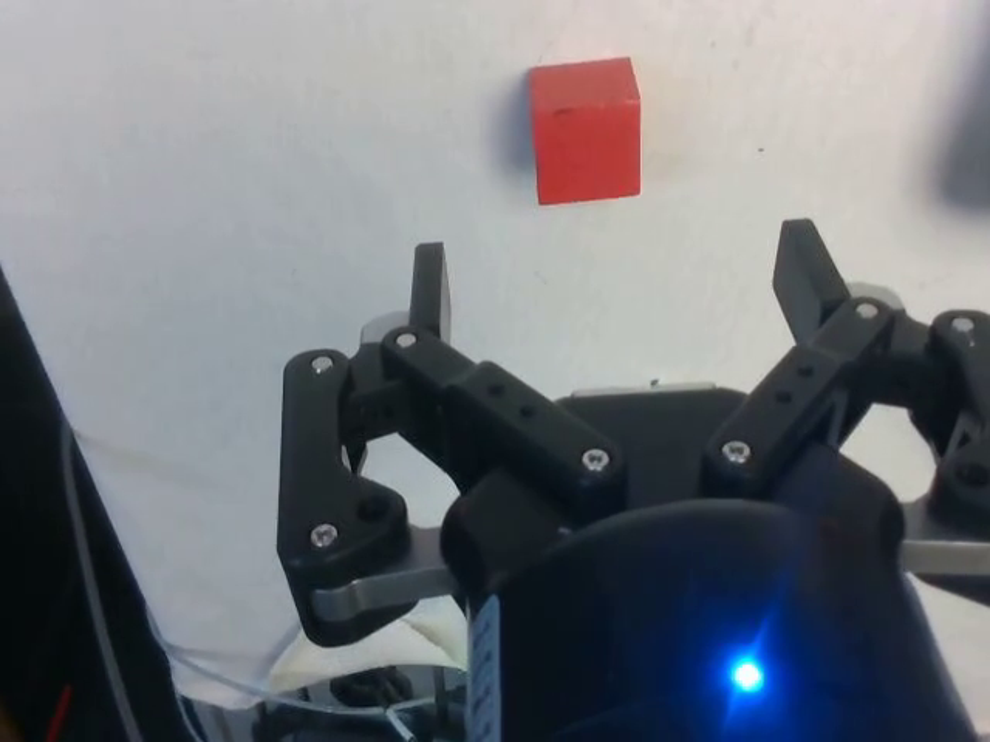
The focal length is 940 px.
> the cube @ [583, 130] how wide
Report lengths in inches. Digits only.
1.9
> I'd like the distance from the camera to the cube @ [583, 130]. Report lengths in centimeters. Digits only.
43.0
